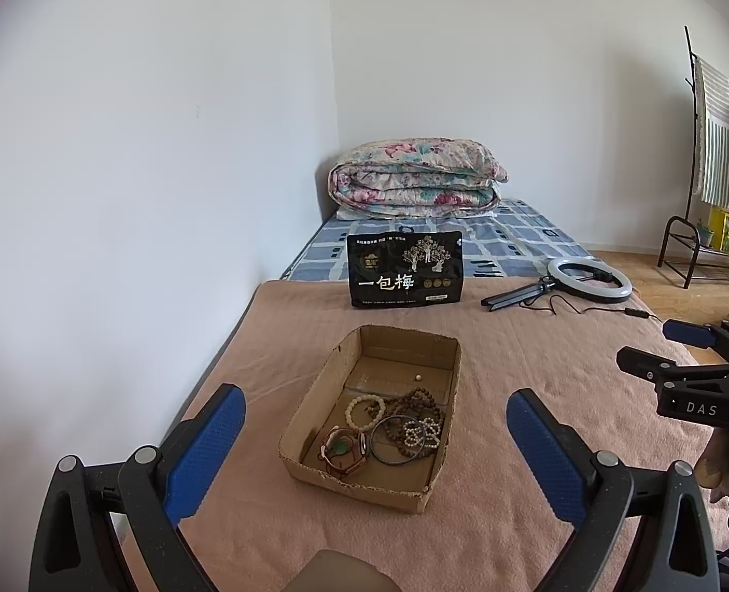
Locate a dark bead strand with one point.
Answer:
(419, 404)

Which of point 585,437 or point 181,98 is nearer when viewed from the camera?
point 585,437

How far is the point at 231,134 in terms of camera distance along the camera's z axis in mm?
570

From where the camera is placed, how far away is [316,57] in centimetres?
107.7

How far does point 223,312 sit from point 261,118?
0.493m

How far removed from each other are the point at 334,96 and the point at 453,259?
1302mm

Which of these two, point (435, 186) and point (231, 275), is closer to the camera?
point (231, 275)

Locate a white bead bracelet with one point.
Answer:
(416, 434)

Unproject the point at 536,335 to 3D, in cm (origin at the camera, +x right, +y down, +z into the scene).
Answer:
(32.2, 7.3, 53.4)

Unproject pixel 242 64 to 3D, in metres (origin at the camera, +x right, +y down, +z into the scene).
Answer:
(-0.284, -0.531, 0.552)

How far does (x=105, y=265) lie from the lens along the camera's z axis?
29.7 cm

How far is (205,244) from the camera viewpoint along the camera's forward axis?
0.524m

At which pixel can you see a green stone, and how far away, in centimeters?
(344,447), 35.9 centimeters

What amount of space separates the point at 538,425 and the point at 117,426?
451 millimetres

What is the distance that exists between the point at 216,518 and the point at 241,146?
0.688 m

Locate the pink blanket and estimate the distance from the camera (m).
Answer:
(502,344), 0.521 m

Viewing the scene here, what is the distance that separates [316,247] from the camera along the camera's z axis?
1.062 meters

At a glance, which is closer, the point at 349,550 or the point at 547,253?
the point at 349,550

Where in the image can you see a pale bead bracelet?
(365, 412)

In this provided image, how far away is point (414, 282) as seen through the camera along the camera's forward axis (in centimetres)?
63.6

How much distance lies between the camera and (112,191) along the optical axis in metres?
0.295

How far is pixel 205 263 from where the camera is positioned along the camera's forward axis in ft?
1.728
